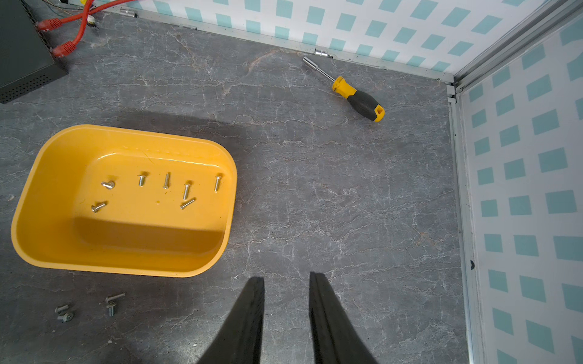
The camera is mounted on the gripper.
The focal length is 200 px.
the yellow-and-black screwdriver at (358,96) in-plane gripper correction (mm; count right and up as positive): +129, +43
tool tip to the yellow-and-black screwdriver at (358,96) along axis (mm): 342
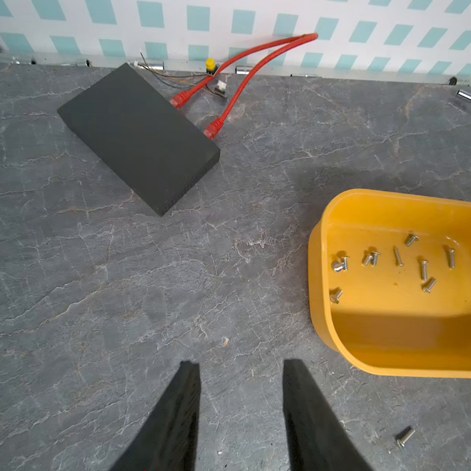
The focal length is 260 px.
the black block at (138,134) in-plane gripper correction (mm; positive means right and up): -111, +43
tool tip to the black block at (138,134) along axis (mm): 247
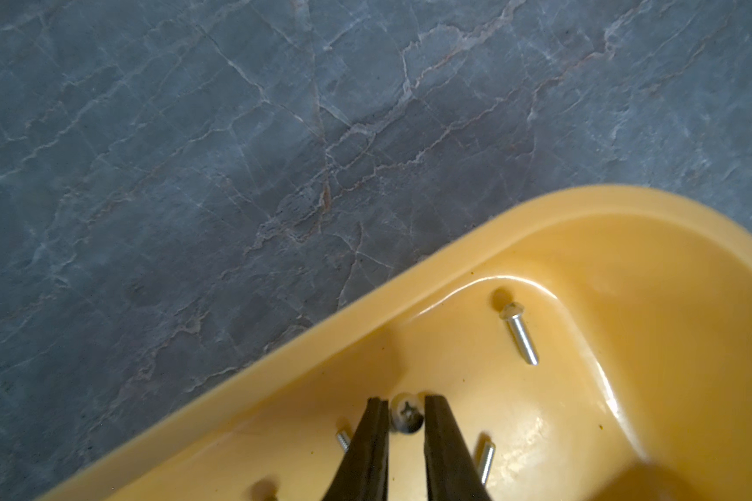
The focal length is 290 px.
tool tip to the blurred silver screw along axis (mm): 10
